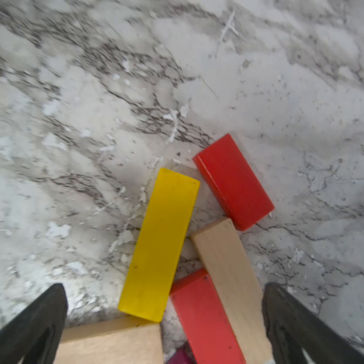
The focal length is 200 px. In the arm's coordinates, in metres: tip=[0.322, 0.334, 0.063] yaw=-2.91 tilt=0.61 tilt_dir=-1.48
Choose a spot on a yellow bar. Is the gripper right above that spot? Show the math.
Yellow bar: at (159, 244)
Where the gripper would land: (154, 272)
Gap right in the image ≈ 0.003 m
Gap up in the image ≈ 0.017 m
Image right, in the arm's axes = (cos(yaw), sin(yaw)) = (cos(-2.91), sin(-2.91)) = (-0.973, -0.230)
Image up, in the arm's axes = (-sin(yaw), cos(yaw)) = (0.230, -0.973)
Move = gap right * image right + gap up * image up = 0.003 * (-0.973, -0.230) + 0.017 * (0.230, -0.973) = (0.001, -0.017) m
Goal = tip + move = (0.322, 0.334) + (0.001, -0.017) = (0.323, 0.317) m
Distance to move = sqrt(0.001^2 + (-0.017)^2) = 0.017 m
Lined up (within 0.02 m)? 0.017 < 0.02, so yes
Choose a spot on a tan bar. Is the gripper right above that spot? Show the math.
Tan bar: at (228, 277)
Where the gripper would land: (154, 272)
Gap right in the image ≈ 0.051 m
Gap up in the image ≈ -0.004 m
Image right, in the arm's axes = (cos(yaw), sin(yaw)) = (cos(-2.91), sin(-2.91)) = (-0.973, -0.230)
Image up, in the arm's axes = (-sin(yaw), cos(yaw)) = (0.230, -0.973)
Move = gap right * image right + gap up * image up = 0.051 * (-0.973, -0.230) + (-0.004) * (0.230, -0.973) = (-0.051, -0.008) m
Goal = tip + move = (0.322, 0.334) + (-0.051, -0.008) = (0.271, 0.326) m
Distance to move = sqrt((-0.051)^2 + (-0.008)^2) = 0.052 m
Lined up (within 0.02 m)? 0.052 >= 0.02, so no
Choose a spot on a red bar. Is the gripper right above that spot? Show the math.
Red bar: at (204, 319)
Where the gripper would land: (154, 272)
Gap right in the image ≈ 0.035 m
Gap up in the image ≈ -0.028 m
Image right, in the arm's axes = (cos(yaw), sin(yaw)) = (cos(-2.91), sin(-2.91)) = (-0.973, -0.230)
Image up, in the arm's axes = (-sin(yaw), cos(yaw)) = (0.230, -0.973)
Move = gap right * image right + gap up * image up = 0.035 * (-0.973, -0.230) + (-0.028) * (0.230, -0.973) = (-0.040, 0.019) m
Goal = tip + move = (0.322, 0.334) + (-0.040, 0.019) = (0.282, 0.353) m
Distance to move = sqrt((-0.040)^2 + 0.019^2) = 0.044 m
Lined up (within 0.02 m)? 0.044 >= 0.02, so no
